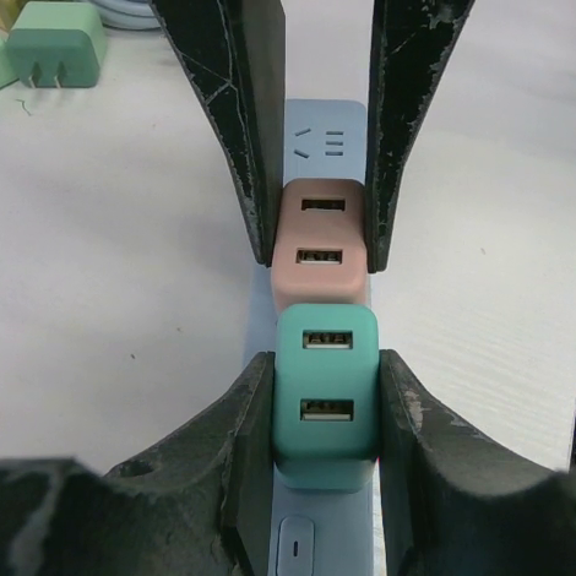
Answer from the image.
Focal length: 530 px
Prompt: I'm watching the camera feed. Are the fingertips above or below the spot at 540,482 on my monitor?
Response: In the photo, the fingertips are above the spot at 540,482.

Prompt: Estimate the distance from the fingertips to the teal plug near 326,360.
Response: My estimate: 2.2 cm.

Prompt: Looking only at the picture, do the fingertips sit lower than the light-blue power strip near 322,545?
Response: No.

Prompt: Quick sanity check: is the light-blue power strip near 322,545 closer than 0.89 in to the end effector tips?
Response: no

